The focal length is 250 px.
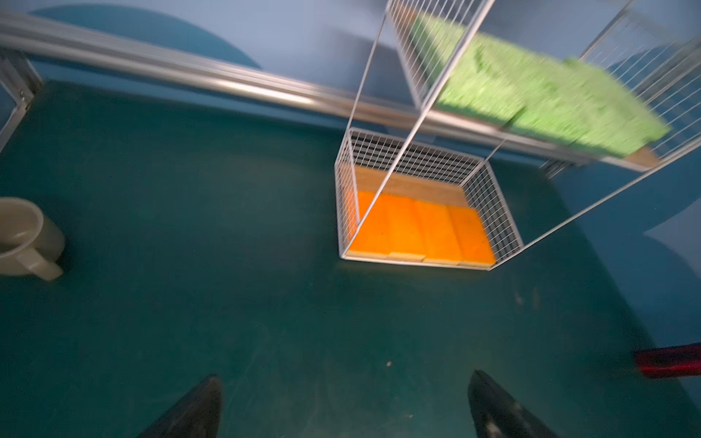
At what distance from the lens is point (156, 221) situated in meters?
0.324

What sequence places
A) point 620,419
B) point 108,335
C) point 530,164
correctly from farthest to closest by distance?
point 530,164, point 620,419, point 108,335

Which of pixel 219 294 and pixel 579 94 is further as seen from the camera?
pixel 219 294

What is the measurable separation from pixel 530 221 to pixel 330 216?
0.483 meters

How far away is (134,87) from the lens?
40.3 cm

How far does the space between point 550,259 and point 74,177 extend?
32.63 inches

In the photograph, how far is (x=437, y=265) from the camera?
16.32 inches

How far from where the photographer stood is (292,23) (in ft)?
1.232

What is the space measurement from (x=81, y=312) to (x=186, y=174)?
0.652ft

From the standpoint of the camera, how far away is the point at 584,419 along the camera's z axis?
378mm

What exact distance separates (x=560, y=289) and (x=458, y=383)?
32.8 centimetres

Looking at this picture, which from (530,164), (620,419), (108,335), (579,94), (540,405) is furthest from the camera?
(530,164)

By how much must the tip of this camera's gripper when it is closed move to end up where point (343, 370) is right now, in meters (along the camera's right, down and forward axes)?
(-0.003, 0.101, 0.215)

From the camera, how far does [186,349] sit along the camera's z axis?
0.272 meters

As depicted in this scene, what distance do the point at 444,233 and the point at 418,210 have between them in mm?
57

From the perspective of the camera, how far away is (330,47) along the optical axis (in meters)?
0.411

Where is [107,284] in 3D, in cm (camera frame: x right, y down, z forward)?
(-27.0, 4.5, 27.8)

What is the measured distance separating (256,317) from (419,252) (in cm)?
25.2

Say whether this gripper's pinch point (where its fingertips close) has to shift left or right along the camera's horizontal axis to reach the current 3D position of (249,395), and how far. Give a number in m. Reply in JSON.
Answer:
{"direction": "left", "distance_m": 0.105}

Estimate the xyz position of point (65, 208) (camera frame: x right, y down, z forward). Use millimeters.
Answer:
(-343, -38, 300)

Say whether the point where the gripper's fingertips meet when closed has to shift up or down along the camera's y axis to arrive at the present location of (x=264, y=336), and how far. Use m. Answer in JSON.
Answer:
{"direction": "down", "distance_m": 0.059}

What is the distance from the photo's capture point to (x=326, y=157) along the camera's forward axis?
466 mm

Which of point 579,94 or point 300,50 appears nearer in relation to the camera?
point 579,94

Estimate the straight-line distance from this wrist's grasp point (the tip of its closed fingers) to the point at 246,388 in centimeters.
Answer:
23.1

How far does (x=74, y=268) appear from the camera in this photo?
0.275 metres

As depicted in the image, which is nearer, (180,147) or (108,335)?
(108,335)

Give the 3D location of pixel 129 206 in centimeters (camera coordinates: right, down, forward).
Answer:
(-28.5, -4.3, 32.3)
